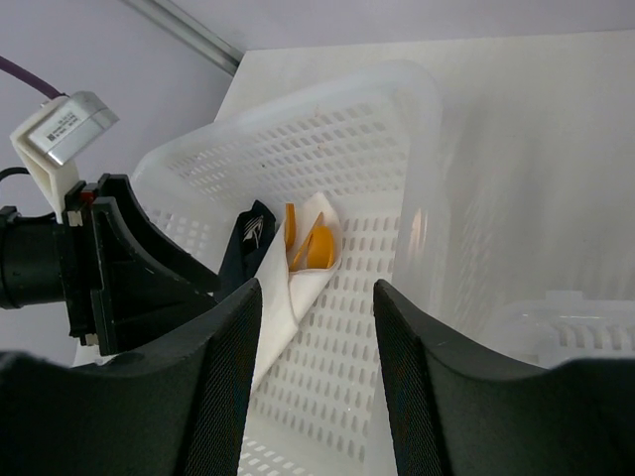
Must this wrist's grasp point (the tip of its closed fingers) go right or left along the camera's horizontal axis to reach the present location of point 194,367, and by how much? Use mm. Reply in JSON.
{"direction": "left", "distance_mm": 23}

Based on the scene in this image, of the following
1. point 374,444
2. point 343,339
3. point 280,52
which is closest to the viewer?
point 374,444

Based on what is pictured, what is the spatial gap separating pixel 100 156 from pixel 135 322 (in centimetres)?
36.3

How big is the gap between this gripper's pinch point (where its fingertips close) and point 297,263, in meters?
0.177

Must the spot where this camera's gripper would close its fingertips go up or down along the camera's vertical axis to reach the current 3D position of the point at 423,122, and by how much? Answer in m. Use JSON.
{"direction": "up", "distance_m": 0.068}

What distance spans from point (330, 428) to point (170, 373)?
0.242m

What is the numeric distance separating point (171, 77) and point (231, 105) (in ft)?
0.332

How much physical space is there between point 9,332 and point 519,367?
0.648m

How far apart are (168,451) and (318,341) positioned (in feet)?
0.794

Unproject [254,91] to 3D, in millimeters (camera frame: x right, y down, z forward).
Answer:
(-85, -187, 485)

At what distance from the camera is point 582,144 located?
218mm

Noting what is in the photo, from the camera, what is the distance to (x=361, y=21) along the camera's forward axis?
33.5cm

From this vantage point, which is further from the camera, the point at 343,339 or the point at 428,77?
the point at 343,339

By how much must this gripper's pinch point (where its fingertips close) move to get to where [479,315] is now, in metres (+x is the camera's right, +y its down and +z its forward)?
(0.094, 0.028, 0.079)

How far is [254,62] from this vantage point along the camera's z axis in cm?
50.6

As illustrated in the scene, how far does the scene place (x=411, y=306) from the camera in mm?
116

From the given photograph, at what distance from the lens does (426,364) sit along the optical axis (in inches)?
3.09

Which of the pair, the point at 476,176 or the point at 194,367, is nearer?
the point at 194,367

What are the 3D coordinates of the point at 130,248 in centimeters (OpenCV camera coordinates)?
(-11.3, 0.5, 22.8)

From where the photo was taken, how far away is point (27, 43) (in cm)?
43.1

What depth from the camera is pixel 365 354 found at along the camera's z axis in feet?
0.895

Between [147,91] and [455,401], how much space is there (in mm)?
574

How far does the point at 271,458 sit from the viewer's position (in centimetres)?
28.4

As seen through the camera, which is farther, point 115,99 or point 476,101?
point 115,99

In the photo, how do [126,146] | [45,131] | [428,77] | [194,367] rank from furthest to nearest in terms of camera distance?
1. [126,146]
2. [45,131]
3. [428,77]
4. [194,367]

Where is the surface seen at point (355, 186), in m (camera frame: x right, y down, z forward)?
(0.027, -0.043, 0.312)

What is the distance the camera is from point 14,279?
217 mm
